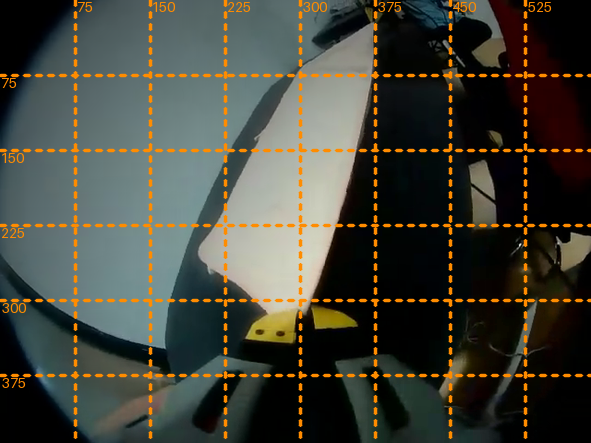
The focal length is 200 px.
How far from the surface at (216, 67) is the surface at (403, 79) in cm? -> 75.2 centimeters
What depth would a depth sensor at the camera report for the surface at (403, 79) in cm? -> 21.2 centimeters
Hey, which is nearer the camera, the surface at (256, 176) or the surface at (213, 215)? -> the surface at (256, 176)
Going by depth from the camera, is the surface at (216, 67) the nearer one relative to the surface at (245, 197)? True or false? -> false
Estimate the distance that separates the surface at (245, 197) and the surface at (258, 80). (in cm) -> 70.7 centimeters
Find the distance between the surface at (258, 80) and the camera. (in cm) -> 71.4 centimeters
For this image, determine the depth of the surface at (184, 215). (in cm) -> 59.1 centimeters
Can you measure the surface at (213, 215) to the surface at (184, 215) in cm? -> 19.6 centimeters
